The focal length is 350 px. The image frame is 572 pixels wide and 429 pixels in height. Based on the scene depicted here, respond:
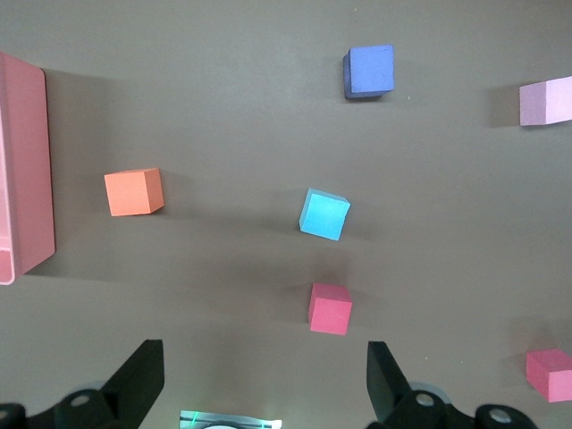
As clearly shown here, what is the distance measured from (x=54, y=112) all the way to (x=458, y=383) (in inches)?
33.34

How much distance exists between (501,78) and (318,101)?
0.926 ft

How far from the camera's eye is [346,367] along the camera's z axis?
2.105ft

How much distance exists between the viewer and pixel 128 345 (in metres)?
0.63

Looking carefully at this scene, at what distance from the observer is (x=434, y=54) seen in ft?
1.70

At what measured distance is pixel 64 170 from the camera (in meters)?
0.56

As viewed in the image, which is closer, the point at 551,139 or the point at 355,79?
the point at 355,79

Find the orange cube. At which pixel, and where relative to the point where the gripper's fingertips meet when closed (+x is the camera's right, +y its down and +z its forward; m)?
[135, 191], offset (-0.215, -0.101, 0.343)

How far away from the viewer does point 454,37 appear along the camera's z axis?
20.21 inches

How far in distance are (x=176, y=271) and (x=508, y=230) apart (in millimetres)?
571

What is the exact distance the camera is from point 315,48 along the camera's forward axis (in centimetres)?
51.8

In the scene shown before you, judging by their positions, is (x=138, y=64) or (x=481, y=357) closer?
(x=138, y=64)

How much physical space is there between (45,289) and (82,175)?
222mm

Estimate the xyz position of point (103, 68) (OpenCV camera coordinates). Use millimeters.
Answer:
(-284, -230, 526)

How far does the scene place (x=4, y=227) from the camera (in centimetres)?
57.1

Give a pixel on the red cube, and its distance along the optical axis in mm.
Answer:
(329, 308), 550 mm

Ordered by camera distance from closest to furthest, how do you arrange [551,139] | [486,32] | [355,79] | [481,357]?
[355,79] → [486,32] → [551,139] → [481,357]

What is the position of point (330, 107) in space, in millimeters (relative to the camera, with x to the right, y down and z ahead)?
(64, -172, 538)

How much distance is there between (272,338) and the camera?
0.63m
